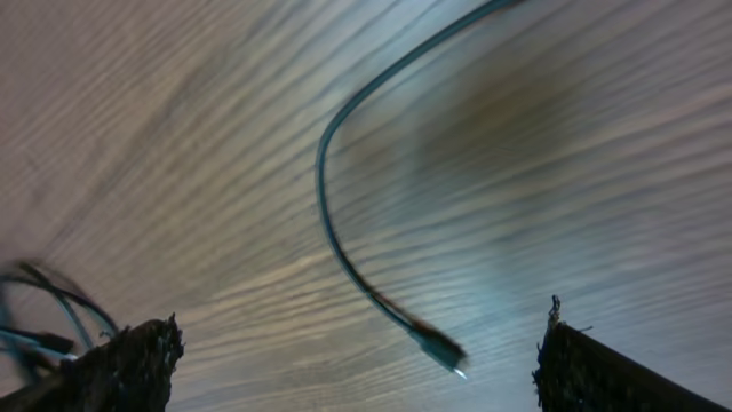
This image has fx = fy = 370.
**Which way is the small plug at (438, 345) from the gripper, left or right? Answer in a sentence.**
Horizontally, the small plug at (438, 345) is offset from the gripper to the right.

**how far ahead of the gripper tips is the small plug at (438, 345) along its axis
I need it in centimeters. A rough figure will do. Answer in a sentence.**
Projected onto the approach axis, the distance from the fingertips to the small plug at (438, 345) comes to 9 centimeters.

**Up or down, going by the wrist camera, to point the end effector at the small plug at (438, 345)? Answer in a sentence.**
The gripper, to aim squarely at the small plug at (438, 345), must move in the image down.

